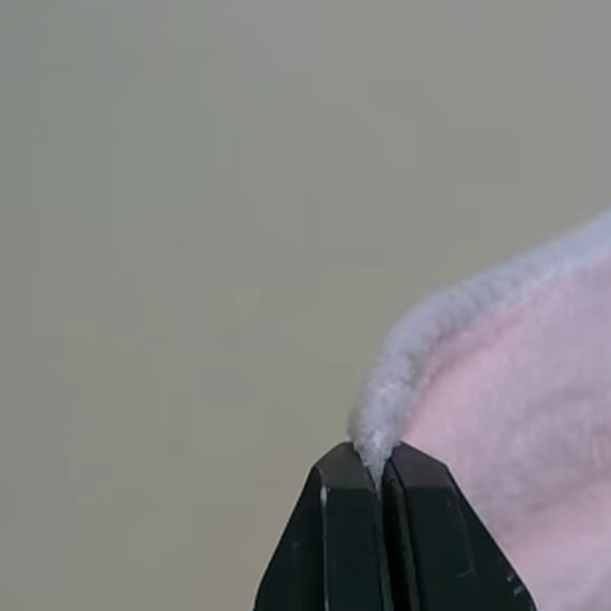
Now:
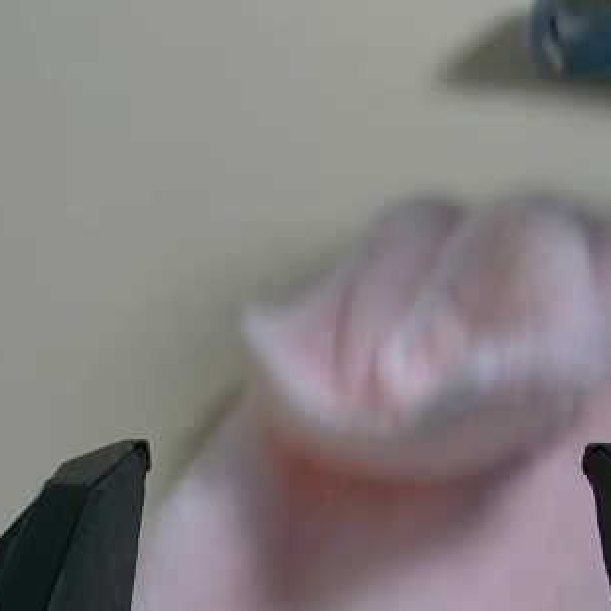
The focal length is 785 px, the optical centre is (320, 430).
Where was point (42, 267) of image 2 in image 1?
out of view
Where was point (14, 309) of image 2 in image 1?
[396, 38]
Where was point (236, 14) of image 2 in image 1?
out of view
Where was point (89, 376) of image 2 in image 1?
[493, 87]
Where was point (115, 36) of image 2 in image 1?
out of view
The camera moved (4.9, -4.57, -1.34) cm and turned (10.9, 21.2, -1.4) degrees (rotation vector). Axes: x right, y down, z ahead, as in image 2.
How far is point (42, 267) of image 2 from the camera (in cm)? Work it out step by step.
In image 1: out of view, so can't triangulate
Depth ≈ 37.7 cm
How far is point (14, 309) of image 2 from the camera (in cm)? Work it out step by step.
In image 1: (396, 38)
Lens distortion: small
Without the rotation = (396, 38) rotated by (-10.9, -21.2, 1.4) degrees = (112, 201)
Shift in y = 201 - 309 = -108 px
Pixels from centre = 201 - 430 = -229 px
Depth = (focal length * move down - pixels from centre * move ahead) / shift = (785 * (-4.57) - (-229) * (-1.34)) / (-108) = (-3587.45 - 306.86) / (-108) = -3894.31 / (-108) = 36.1 cm
